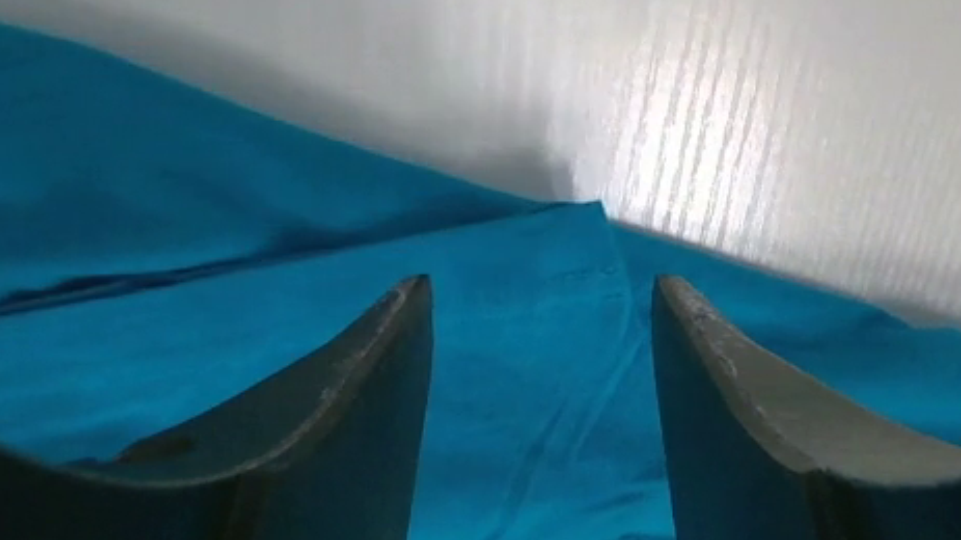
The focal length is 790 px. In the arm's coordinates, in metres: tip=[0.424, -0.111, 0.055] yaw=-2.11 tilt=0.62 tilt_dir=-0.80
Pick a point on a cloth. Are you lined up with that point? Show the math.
Cloth: at (113, 244)
Going straight down, the gripper lands at: (510, 242)
Error right in the image ≈ -0.083 m
Error up in the image ≈ 0.006 m
Image right, in the arm's axes = (cos(yaw), sin(yaw)) = (cos(-2.11), sin(-2.11)) = (-0.513, -0.858)
Image up, in the arm's axes = (-sin(yaw), cos(yaw)) = (0.858, -0.513)
Move = error right × image right + error up × image up = -0.083 × (-0.513, -0.858) + 0.006 × (0.858, -0.513) = (0.048, 0.068) m
Target = tip + move = (0.424, -0.111) + (0.048, 0.068) = (0.472, -0.043) m
Length of the move = √(0.048² + 0.068²) = 0.083 m
Lined up (within 0.02 m)? 0.083 ≥ 0.02, so no
